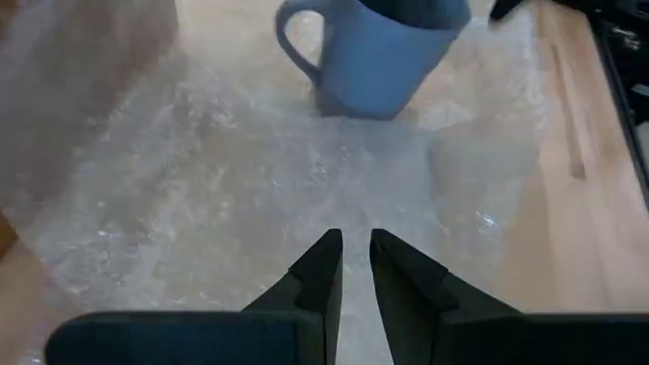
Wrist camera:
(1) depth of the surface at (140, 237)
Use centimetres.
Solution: Estimated at 19.0 centimetres.
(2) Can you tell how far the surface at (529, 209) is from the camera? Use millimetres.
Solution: Its depth is about 271 millimetres.
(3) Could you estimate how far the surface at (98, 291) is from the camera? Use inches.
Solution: It's roughly 6.8 inches from the lens.
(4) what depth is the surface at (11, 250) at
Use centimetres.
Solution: Approximately 17.2 centimetres.
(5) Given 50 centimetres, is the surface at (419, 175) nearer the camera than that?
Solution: Yes
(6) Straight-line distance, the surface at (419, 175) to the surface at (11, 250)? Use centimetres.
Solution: About 25.9 centimetres.
